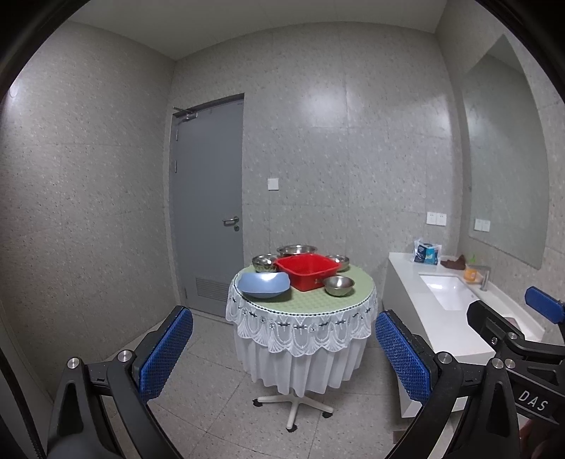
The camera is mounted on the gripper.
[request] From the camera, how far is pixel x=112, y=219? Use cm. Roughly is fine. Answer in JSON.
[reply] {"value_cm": 146}
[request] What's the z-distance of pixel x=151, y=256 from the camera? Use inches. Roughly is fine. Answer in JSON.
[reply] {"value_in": 77}
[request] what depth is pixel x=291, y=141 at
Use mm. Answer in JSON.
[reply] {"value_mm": 1636}
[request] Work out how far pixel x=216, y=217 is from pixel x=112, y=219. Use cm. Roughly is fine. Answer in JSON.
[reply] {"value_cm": 100}
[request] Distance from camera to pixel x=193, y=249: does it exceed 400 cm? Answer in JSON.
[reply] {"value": false}
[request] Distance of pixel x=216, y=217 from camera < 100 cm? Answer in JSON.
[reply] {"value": false}
